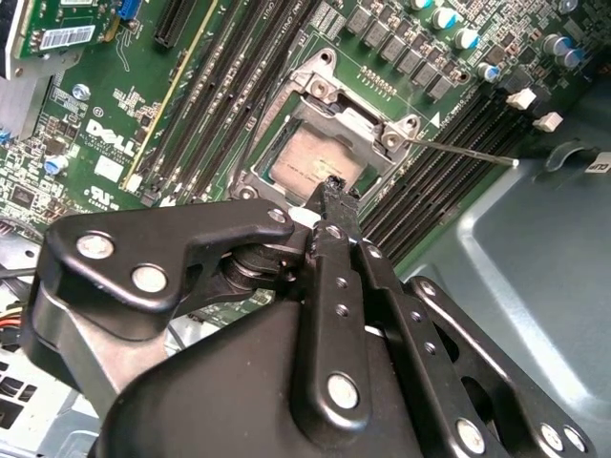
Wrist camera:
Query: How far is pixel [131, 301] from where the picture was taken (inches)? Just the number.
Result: 2.5
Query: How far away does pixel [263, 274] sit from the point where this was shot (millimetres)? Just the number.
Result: 112
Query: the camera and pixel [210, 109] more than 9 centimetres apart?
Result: Yep.
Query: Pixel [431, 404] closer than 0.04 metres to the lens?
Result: Nope.
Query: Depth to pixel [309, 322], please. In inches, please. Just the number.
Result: 3.1
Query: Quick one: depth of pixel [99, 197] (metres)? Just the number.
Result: 0.219
